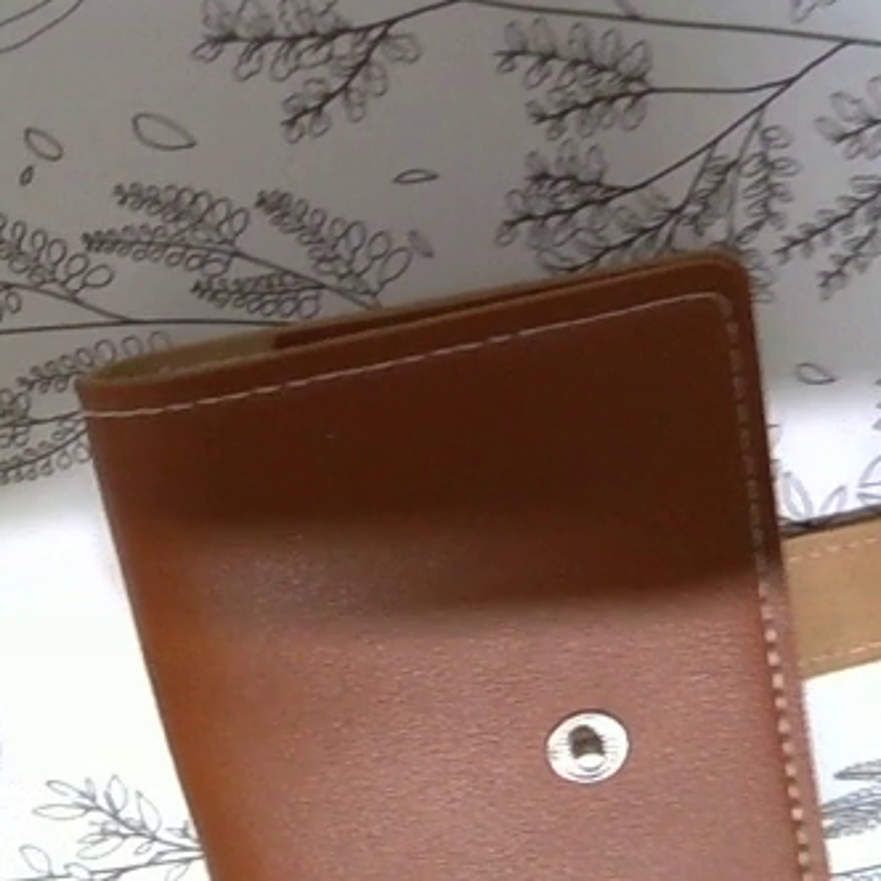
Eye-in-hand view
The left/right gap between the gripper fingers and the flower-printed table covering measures 46 mm left.
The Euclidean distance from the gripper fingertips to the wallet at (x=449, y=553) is 19 mm.
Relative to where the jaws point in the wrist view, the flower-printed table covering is 51 mm up.
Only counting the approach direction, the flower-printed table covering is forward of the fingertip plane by 47 mm.
